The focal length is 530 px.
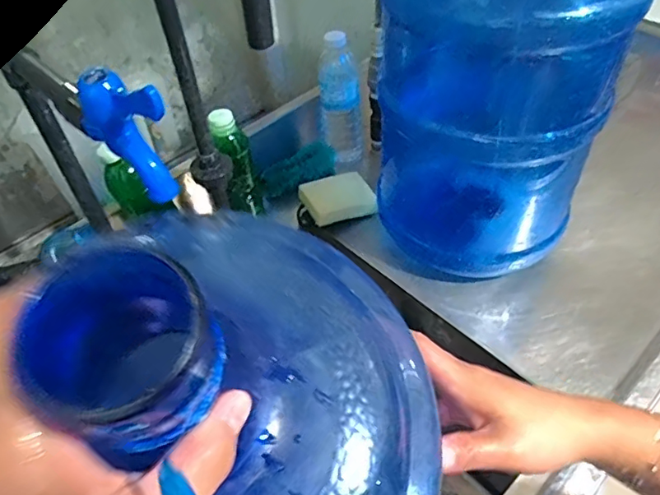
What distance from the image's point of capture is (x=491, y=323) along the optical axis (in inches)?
25.63

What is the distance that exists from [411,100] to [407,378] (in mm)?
341

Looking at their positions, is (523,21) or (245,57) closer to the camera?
(523,21)

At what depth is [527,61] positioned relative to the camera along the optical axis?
461 millimetres

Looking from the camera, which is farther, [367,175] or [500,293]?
[367,175]

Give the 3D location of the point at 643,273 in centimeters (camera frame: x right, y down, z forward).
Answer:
(41.1, 3.4, 68.8)

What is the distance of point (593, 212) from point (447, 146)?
0.323 metres

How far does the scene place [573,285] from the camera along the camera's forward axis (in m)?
0.691

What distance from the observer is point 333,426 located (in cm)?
23.4

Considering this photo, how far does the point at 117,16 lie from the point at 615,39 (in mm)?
595

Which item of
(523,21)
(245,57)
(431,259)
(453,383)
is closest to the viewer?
(453,383)

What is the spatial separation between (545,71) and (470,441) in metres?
0.331

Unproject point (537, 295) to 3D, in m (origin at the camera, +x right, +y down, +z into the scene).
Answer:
(0.269, 0.062, 0.682)

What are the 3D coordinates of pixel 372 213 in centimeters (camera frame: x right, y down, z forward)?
(6.1, -4.9, 75.4)

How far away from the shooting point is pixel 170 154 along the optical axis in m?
0.848

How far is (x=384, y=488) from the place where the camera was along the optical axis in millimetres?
233

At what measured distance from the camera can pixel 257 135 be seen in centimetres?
85.1

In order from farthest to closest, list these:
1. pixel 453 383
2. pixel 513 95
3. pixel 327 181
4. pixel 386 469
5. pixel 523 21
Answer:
pixel 327 181 → pixel 513 95 → pixel 523 21 → pixel 453 383 → pixel 386 469

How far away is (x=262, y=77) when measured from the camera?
0.882m

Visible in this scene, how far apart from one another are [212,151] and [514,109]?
351 mm

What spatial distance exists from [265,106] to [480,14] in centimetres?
54.7

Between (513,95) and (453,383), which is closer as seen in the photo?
(453,383)

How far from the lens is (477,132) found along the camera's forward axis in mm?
521
